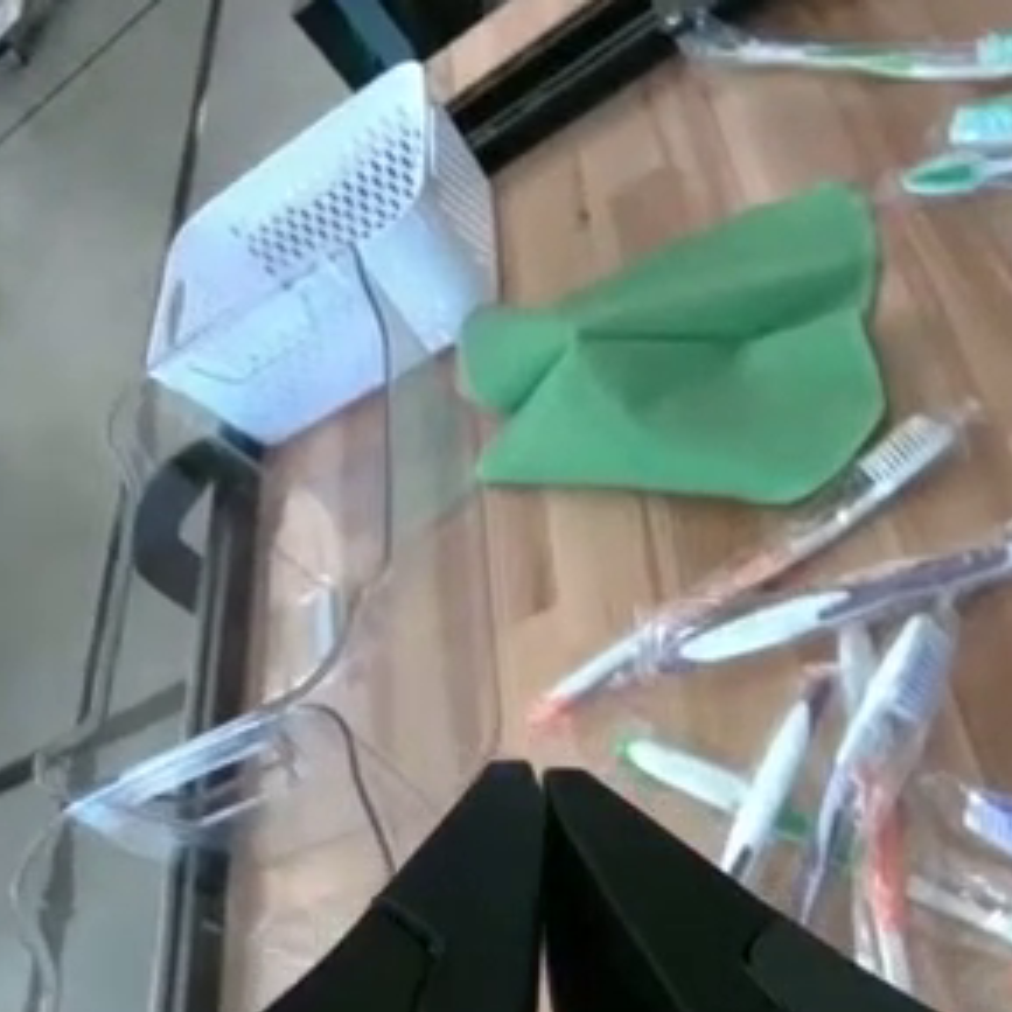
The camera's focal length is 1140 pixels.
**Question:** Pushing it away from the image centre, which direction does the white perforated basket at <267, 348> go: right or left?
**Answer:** left

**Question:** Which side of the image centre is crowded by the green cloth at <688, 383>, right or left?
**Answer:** right

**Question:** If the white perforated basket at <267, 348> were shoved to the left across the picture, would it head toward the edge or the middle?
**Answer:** the edge

